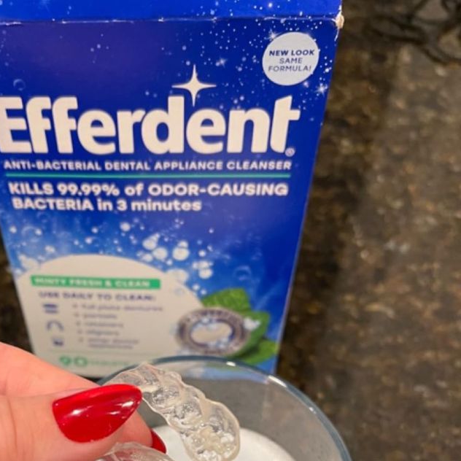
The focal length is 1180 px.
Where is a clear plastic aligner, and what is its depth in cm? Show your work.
Position in the image: (188, 413)
Edge pixels: (134, 368), (236, 454)
Apparent span = √((236 - 134)² + (454 - 368)²) = 133 px
True span ≈ 3.0 cm
Depth = focal length × true span / apparent span = 1180 × 3.0 / 133 = 26.6 cm
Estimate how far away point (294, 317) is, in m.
0.332
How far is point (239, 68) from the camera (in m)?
0.246
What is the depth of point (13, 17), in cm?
24.1
